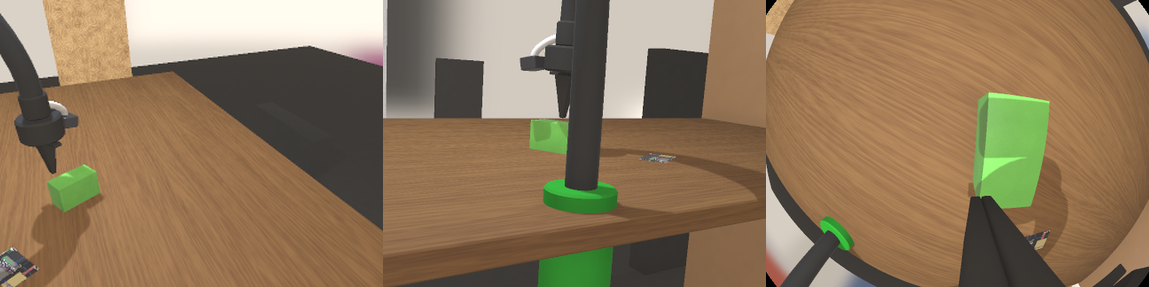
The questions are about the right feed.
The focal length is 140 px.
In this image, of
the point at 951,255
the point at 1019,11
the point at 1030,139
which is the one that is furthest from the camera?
the point at 951,255

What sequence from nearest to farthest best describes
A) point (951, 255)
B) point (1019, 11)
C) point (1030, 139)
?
point (1030, 139) → point (1019, 11) → point (951, 255)

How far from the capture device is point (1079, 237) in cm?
19.5

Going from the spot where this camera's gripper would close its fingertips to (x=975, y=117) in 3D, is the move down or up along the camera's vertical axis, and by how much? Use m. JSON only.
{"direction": "up", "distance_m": 0.065}

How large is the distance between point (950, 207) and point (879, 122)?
13.5 cm

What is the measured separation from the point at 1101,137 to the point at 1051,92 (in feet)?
0.43

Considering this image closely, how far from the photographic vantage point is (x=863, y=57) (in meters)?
0.13

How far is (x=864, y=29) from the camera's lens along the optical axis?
122 millimetres

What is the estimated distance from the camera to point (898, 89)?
0.14 meters

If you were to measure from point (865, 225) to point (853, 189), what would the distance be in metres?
0.07

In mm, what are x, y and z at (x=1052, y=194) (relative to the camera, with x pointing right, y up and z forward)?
(138, -74, 167)

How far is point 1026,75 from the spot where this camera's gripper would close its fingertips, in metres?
0.14

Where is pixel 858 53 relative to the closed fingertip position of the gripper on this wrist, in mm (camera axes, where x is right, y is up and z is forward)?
(-146, 156, 39)

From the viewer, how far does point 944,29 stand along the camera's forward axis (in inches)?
4.98

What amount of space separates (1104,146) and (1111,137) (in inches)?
1.08

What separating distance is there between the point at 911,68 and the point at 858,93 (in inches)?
3.01

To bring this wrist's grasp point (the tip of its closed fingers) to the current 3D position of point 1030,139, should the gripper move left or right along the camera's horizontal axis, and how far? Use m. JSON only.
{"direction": "right", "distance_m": 0.037}

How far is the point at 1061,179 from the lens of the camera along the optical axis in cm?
16.2

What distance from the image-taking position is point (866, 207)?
0.580 ft

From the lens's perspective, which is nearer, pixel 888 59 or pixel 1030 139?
pixel 1030 139

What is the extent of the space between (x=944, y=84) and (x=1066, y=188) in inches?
8.68

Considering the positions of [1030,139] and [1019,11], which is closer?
[1030,139]

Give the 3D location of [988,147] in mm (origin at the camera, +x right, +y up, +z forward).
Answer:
(21, -3, 97)

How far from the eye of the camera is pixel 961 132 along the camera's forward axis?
151 millimetres

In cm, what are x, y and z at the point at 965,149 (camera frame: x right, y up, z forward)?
(0.8, -0.6, 15.5)

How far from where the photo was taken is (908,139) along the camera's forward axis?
0.503 feet
